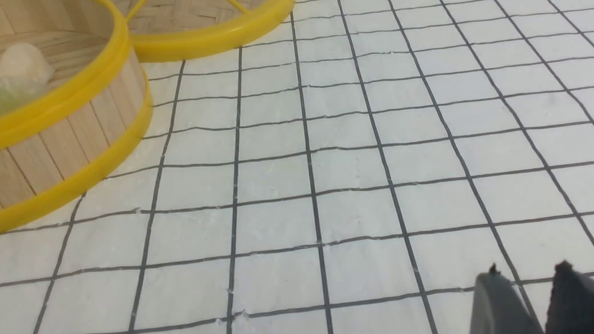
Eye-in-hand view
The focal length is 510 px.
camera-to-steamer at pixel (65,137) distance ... 12.3 in
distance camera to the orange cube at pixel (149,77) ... Not in frame
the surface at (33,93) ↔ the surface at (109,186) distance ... 3.1 in
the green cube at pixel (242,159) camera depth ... Not found
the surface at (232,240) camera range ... 11.4 in
